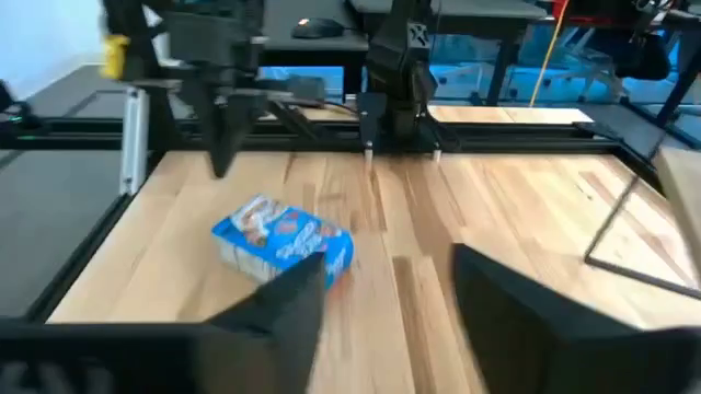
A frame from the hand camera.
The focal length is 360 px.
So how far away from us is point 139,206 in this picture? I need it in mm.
435 millimetres
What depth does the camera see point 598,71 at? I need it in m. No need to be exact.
3.05 metres
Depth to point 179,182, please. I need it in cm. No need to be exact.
48 centimetres
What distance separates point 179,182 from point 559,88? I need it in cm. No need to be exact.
353 centimetres
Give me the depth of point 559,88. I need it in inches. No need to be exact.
125 inches
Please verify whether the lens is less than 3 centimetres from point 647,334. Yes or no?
no
